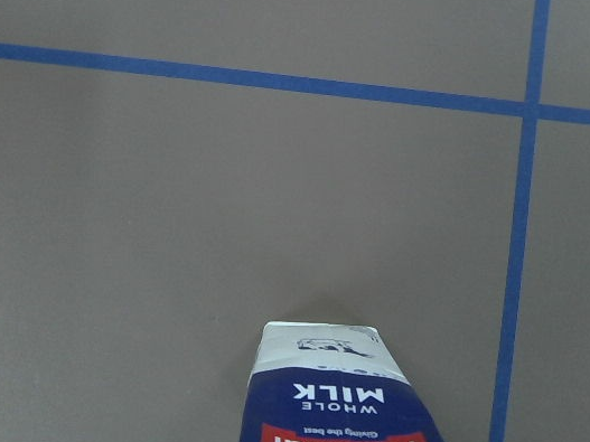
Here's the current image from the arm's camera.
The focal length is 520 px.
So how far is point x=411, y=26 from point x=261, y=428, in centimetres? Roughly 27.2 centimetres
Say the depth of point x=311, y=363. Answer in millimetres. Roughly 239 millimetres
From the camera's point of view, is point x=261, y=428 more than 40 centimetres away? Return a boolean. False
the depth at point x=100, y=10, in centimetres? Roughly 34.4 centimetres
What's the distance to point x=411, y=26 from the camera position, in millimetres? Roughly 344 millimetres
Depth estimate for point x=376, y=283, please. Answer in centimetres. Roughly 34.3 centimetres
